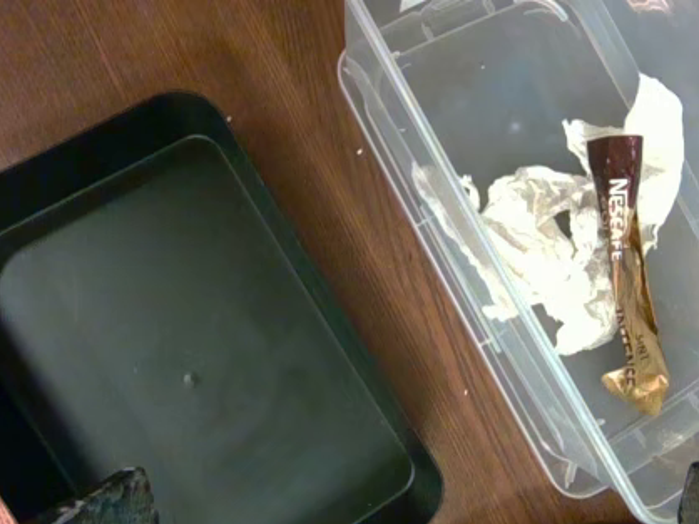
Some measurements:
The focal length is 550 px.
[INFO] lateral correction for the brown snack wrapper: right
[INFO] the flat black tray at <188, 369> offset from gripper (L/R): left 5.4in
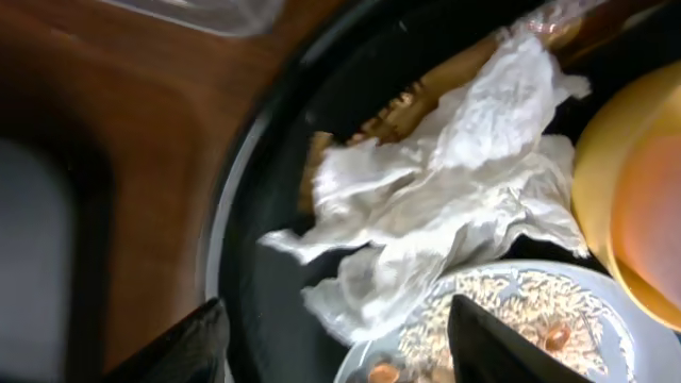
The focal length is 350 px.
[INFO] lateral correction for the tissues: right
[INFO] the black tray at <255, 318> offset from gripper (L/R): left 1.9in
